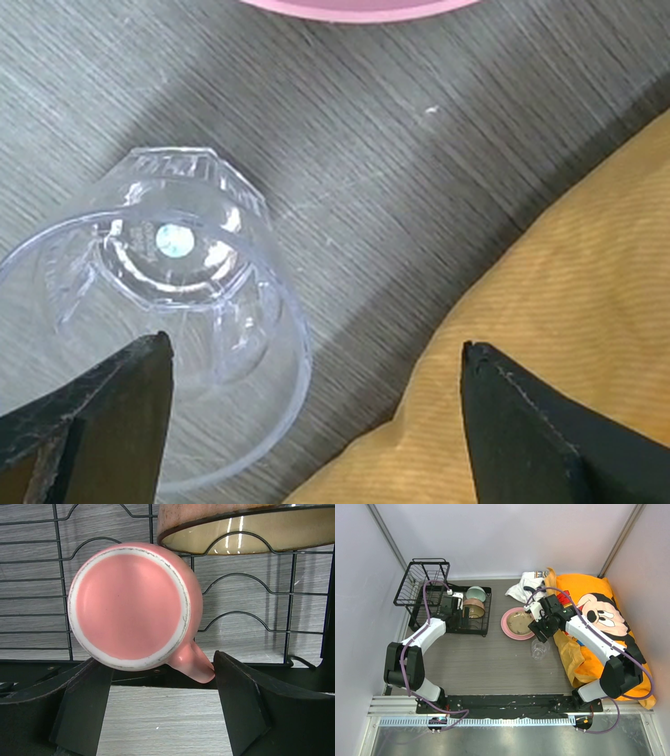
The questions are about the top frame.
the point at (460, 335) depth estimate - 243 mm.
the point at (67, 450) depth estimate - 88 mm.
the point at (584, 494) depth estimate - 78 mm.
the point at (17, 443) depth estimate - 85 mm.
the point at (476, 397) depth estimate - 133 mm.
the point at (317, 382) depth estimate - 288 mm.
